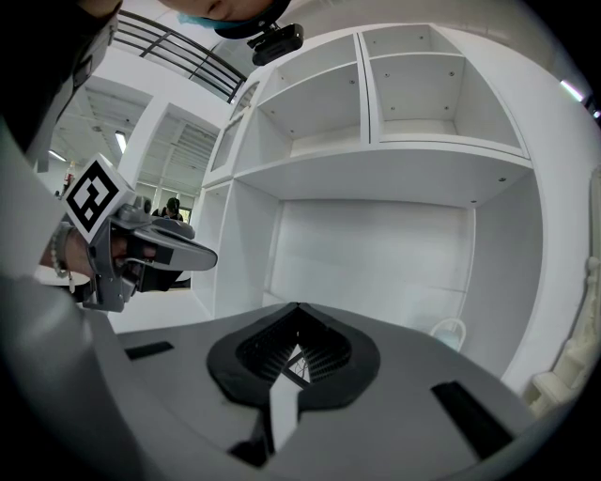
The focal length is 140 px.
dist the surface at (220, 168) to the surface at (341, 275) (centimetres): 59
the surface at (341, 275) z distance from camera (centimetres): 46
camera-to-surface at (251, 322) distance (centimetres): 7
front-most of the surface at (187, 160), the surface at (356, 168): surface at (356, 168)
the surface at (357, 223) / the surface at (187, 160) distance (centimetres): 354
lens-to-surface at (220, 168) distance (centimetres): 47
